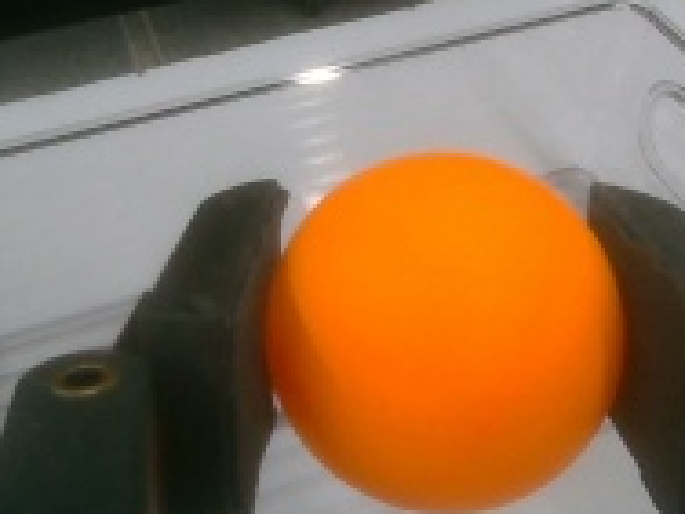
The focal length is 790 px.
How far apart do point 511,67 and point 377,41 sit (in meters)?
0.114

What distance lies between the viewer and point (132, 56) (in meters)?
1.307

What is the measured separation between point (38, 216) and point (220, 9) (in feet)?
4.108

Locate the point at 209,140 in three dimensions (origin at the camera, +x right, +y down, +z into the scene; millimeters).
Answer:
(-37, -33, 220)

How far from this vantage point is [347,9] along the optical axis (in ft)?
4.638

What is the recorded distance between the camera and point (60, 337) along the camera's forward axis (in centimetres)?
24.9

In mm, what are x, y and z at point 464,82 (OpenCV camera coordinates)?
(38, -54, 239)

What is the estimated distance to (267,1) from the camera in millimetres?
1405

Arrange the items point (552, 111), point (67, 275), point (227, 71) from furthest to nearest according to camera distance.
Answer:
point (227, 71), point (552, 111), point (67, 275)

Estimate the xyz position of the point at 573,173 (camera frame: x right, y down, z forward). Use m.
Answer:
(0.085, -0.031, 0.287)

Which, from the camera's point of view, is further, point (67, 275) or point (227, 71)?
point (227, 71)

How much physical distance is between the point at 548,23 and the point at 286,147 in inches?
3.45

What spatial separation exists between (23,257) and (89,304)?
0.031m

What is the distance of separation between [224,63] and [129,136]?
5.43 inches

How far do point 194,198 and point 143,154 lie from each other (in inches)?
0.96

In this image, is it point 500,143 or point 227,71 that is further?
point 227,71

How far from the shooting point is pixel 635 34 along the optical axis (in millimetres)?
238

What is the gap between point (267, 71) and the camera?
33.3 cm

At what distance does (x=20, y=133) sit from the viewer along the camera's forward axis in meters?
0.309

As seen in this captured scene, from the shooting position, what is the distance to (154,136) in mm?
212

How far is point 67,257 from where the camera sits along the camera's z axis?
0.234m

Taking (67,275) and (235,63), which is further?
(235,63)

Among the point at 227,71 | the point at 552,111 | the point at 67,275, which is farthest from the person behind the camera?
the point at 227,71
